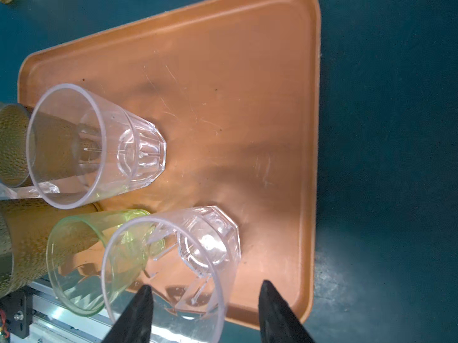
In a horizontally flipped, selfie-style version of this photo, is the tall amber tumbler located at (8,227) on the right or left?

right

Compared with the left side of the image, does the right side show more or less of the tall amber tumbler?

less

